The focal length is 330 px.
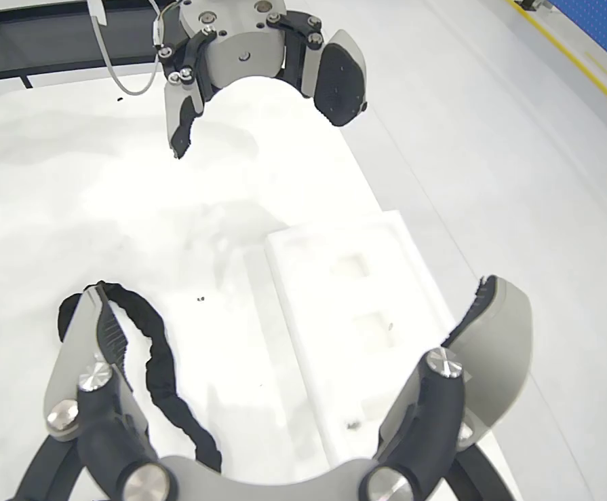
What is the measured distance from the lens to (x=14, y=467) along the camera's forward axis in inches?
11.42

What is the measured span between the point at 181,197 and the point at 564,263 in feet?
4.948

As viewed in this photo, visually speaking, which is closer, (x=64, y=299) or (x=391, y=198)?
(x=64, y=299)

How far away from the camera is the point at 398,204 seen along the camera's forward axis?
1292 mm

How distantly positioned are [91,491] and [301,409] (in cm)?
23.9

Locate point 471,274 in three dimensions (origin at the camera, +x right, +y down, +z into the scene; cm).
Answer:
(61.3, 8.9, 121.2)

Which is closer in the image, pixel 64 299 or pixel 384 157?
pixel 64 299

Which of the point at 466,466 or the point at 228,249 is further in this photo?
the point at 228,249

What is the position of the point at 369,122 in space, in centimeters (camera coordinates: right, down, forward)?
(28.6, -56.6, 147.1)

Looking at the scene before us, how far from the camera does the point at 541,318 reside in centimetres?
118.9

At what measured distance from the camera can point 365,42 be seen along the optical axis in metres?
1.742

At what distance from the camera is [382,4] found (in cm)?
196.4

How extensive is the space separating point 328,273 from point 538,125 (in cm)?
185.3

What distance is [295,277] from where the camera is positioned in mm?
412

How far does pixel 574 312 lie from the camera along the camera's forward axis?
48.34 inches

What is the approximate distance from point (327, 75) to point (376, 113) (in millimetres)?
1409

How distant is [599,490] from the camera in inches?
37.29
